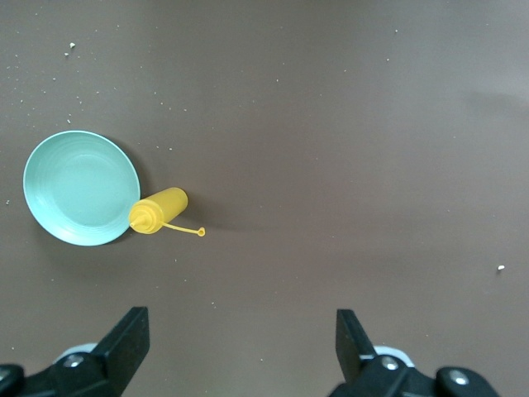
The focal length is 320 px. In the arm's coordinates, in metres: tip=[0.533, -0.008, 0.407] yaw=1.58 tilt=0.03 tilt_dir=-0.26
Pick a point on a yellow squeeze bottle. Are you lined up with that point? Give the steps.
Yellow squeeze bottle: at (153, 212)
Going straight down, the gripper lands at: (260, 199)
Gap right in the picture ≈ -0.138 m
Gap up in the picture ≈ 0.006 m (as if seen from straight overhead; perspective puts the point's pixel below the landing spot)
Picture right, in the arm's axes = (cos(yaw), sin(yaw)) = (cos(1.58), sin(1.58)) = (-0.009, 1.000)
Picture up, in the arm's axes = (-sin(yaw), cos(yaw)) = (-1.000, -0.009)
Move = gap right · picture right + gap up · picture up = -0.138 · (-0.009, 1.000) + 0.006 · (-1.000, -0.009) = (-0.005, -0.138) m
Target = tip + move = (0.533, -0.008) + (-0.005, -0.138) = (0.528, -0.146) m
Distance to move = √((-0.005)² + (-0.138)²) = 0.138 m
Lined up (within 0.02 m)? 0.138 ≥ 0.02, so no
